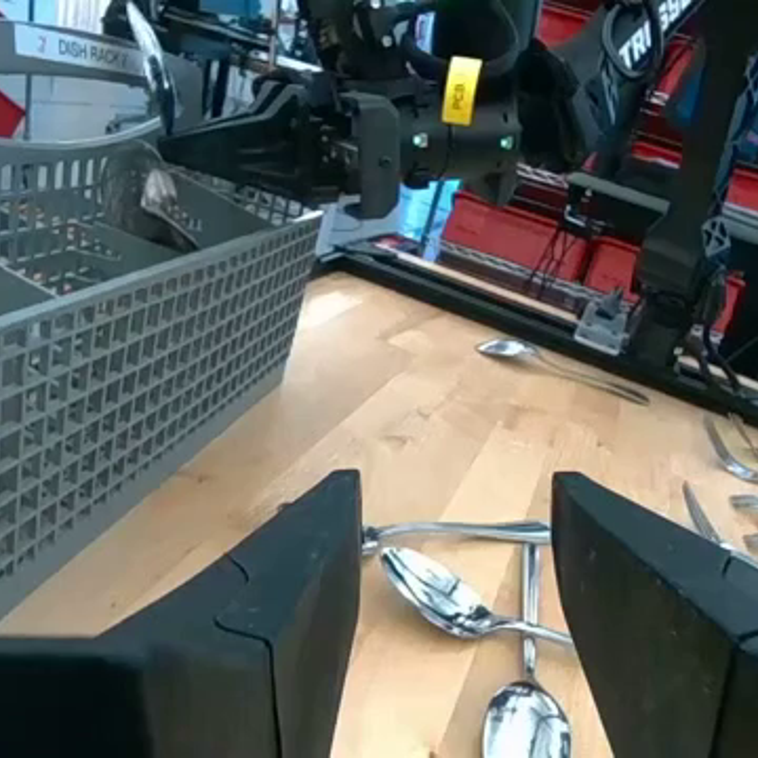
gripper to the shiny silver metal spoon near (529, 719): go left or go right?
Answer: right
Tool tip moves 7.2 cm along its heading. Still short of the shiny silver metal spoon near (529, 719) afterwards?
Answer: yep
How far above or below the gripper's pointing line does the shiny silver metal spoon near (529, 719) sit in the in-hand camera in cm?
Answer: down by 16.9 cm
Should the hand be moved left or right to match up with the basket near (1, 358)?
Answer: left
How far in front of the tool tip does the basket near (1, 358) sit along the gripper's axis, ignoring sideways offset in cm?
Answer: 11.1 cm
